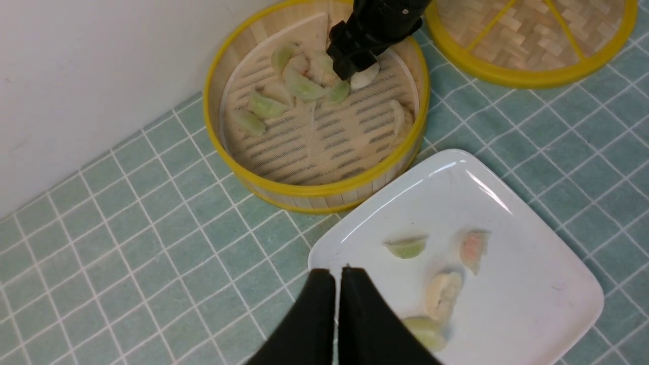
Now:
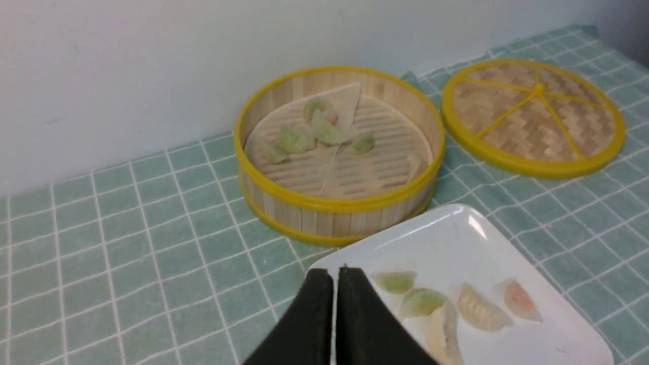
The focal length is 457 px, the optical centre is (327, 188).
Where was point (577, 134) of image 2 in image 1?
[579, 28]
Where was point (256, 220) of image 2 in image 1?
[252, 196]
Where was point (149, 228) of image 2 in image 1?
[153, 223]
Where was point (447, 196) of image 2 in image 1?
[439, 131]
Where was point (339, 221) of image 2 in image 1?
[331, 199]
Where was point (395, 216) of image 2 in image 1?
[386, 178]
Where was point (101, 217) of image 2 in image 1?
[106, 219]
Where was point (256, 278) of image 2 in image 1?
[265, 258]
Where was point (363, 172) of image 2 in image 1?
[350, 125]
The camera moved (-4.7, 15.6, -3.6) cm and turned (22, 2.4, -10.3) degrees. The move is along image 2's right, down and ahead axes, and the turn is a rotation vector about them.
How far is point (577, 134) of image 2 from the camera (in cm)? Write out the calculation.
Same point in image 1: (579, 28)
Lens distortion: small
Without the rotation = (579, 28) rotated by (-22, -2.4, 10.3) degrees = (553, 253)
Parallax in y = 253 − 134 = 119 px
Pixels from centre = 253 − 188 = 65 px
Depth = (focal length × move down − pixels from centre × move ahead) ÷ parallax = (457 × 15.6 − 65 × (-3.6)) ÷ 119 = (7129.2 − (-234)) ÷ 119 = 7363.2 ÷ 119 = 61.9 cm
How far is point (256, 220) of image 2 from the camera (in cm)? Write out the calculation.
Same point in image 1: (252, 196)
Lens distortion: small
Without the rotation = (252, 196) rotated by (-22, -2.4, 10.3) degrees = (208, 364)
Parallax in y = 364 − 220 = 144 px
Pixels from centre = 364 − 188 = 176 px
Depth = (focal length × move down − pixels from centre × move ahead) ÷ parallax = (457 × 15.6 − 176 × (-3.6)) ÷ 144 = (7129.2 − (-633.6)) ÷ 144 = 7762.8 ÷ 144 = 53.9 cm
